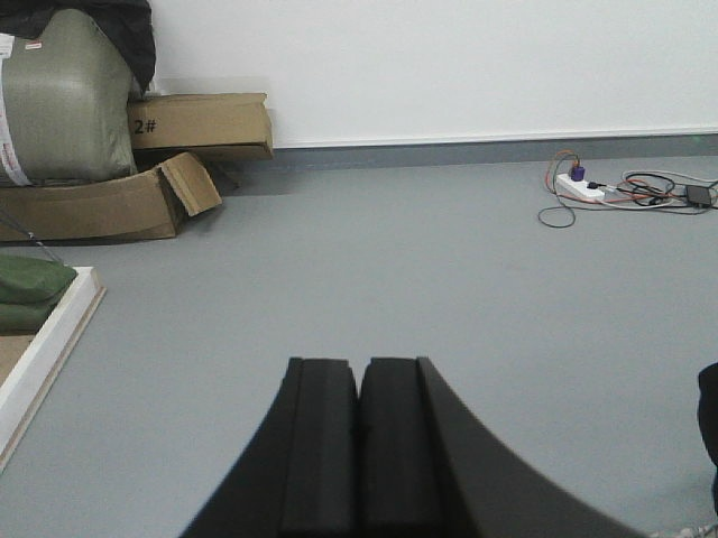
The surface at (176, 391) sits 1.4 meters from the camera.
The nearer to the camera, of the surface at (546, 299) and the surface at (145, 442), is the surface at (145, 442).
Looking through the camera, the surface at (631, 497) is about 1.1 meters away.
Looking through the camera, the surface at (231, 321) is about 1.6 meters away.
The surface at (336, 149) lies at roughly 2.4 meters from the camera.
As far as I can tell, the surface at (604, 96) is 2.3 meters from the camera.
